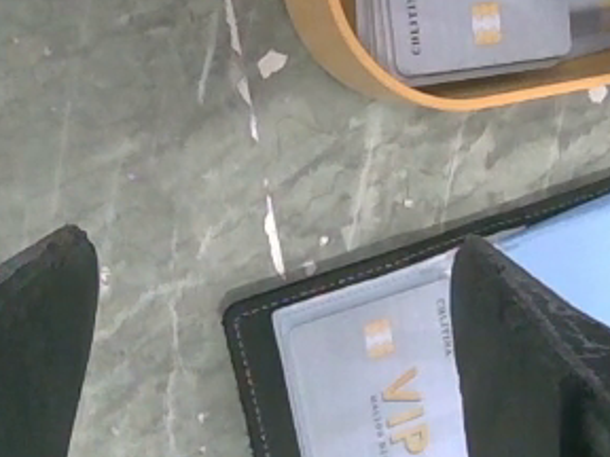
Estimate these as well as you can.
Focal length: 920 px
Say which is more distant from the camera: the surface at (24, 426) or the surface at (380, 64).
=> the surface at (380, 64)
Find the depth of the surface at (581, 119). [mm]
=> roughly 294 mm
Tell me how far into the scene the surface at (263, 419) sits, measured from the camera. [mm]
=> roughly 266 mm
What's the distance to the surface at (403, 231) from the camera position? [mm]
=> roughly 278 mm
